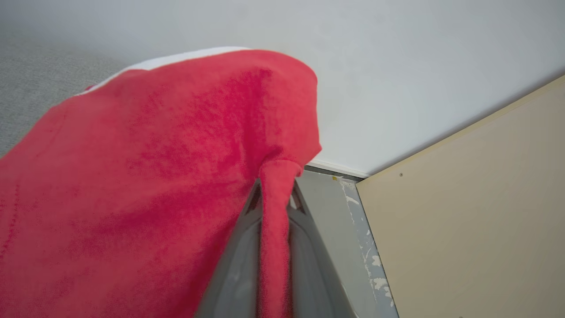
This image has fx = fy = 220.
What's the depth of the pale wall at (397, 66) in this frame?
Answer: about 446 mm
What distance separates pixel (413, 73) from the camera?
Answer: about 464 mm
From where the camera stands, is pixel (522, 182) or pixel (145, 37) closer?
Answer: pixel (145, 37)
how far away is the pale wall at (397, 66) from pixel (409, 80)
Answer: about 56 mm
